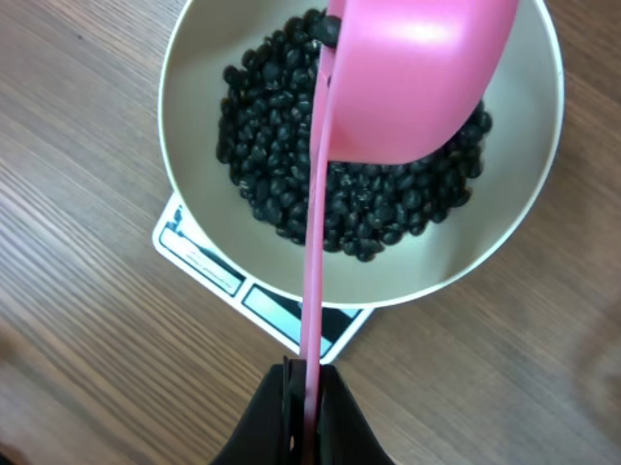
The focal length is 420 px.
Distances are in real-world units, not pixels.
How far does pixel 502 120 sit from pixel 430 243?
69 millimetres

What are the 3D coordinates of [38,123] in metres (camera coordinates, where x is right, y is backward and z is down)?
(-0.207, -0.314, -0.083)

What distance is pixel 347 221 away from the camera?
0.743ft

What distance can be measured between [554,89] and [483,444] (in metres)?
0.242

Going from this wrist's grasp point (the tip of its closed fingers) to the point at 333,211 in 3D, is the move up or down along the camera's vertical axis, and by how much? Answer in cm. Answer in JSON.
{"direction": "up", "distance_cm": 4.6}

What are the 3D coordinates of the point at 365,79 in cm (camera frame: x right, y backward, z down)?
(1.3, -9.9, -3.6)

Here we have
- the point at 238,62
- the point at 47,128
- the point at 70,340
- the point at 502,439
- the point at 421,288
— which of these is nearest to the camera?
the point at 421,288

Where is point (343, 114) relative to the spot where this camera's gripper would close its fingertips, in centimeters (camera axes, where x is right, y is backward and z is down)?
(1.0, -1.1, -6.5)

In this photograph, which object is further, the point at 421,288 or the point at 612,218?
the point at 612,218

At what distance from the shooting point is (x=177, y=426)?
33.2cm

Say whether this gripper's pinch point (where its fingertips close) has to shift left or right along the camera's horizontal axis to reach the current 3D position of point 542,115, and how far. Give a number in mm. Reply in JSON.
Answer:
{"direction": "right", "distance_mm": 96}

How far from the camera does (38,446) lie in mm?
361

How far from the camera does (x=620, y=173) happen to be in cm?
25.1

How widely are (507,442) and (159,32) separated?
1.215 ft

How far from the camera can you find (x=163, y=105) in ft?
0.611

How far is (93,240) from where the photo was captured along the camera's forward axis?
0.320 m

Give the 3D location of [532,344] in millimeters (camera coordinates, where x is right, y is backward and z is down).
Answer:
(145, -275, 73)

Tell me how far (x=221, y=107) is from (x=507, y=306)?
0.710 feet

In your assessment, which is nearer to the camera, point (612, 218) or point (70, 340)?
point (612, 218)

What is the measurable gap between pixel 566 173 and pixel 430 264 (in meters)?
0.126

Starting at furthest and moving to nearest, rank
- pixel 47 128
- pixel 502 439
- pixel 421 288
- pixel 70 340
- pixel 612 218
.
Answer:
pixel 70 340 → pixel 47 128 → pixel 502 439 → pixel 612 218 → pixel 421 288

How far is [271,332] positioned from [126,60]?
218 mm

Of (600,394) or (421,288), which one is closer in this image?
(421,288)

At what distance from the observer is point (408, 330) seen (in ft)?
0.945

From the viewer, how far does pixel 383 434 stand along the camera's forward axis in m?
0.302

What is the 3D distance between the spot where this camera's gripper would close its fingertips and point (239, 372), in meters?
0.237

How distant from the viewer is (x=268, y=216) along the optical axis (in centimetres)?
22.8
